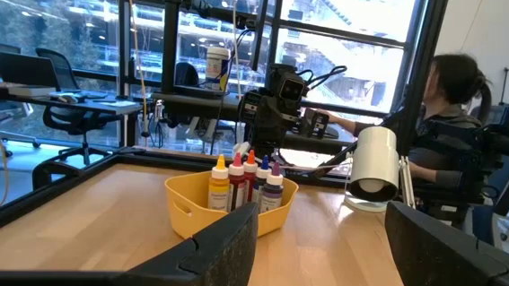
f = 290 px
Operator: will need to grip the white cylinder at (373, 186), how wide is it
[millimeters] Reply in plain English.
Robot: For the white cylinder at (373, 186), the width is 96 millimetres.
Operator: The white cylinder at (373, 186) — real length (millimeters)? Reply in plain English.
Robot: In the real world, the longest dimension of the white cylinder at (373, 186) is about 170 millimetres.
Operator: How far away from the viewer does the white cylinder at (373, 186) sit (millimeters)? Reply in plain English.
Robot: The estimated depth of the white cylinder at (373, 186) from the camera is 641 millimetres.
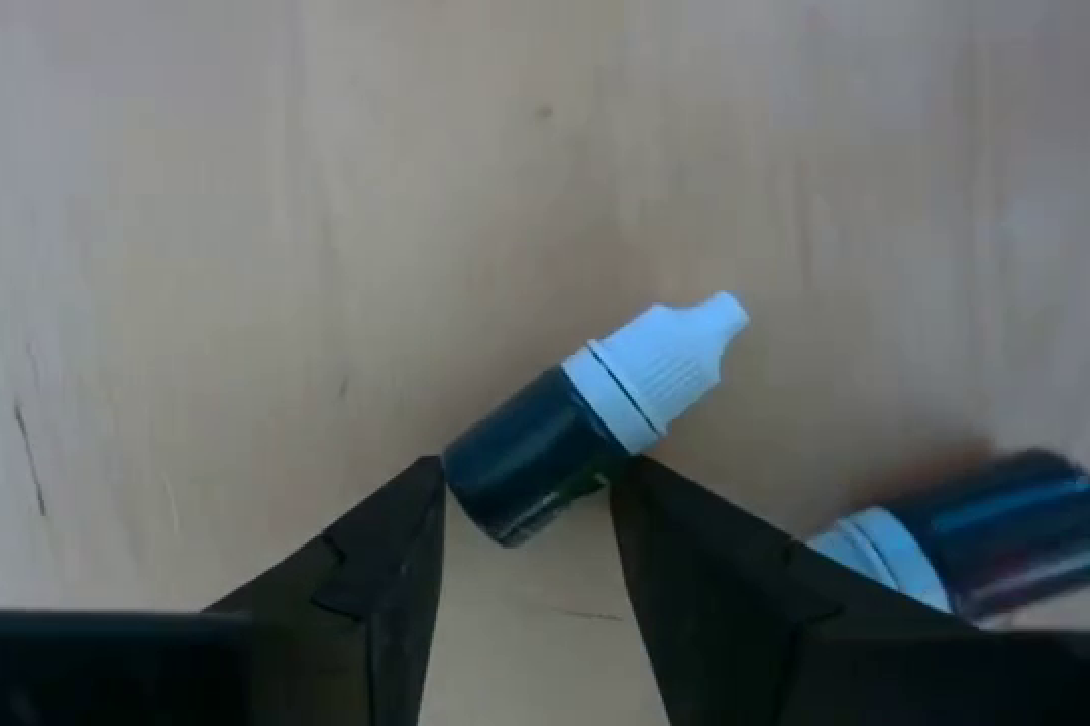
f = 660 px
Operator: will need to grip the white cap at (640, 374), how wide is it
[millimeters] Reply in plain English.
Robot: For the white cap at (640, 374), the width is 14 millimetres.
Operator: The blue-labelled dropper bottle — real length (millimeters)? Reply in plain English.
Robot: In the real world, the longest dimension of the blue-labelled dropper bottle is about 49 millimetres.
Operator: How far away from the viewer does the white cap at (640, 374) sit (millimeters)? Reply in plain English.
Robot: The estimated depth of the white cap at (640, 374) from the camera is 84 millimetres.
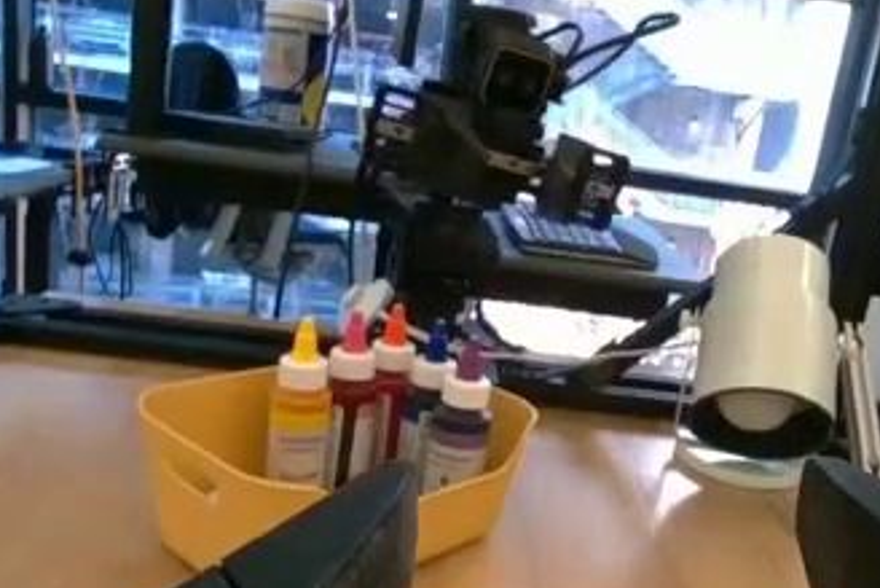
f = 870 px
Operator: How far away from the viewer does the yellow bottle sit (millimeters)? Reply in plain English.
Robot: The estimated depth of the yellow bottle from the camera is 483 millimetres.
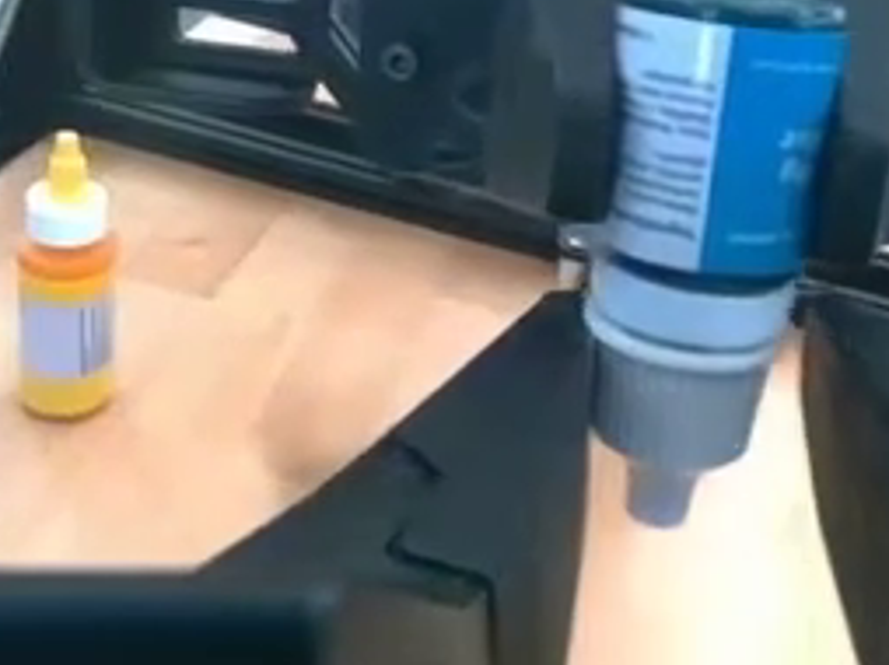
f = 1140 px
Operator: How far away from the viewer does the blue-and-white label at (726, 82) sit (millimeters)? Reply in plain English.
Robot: The estimated depth of the blue-and-white label at (726, 82) from the camera is 101 millimetres.
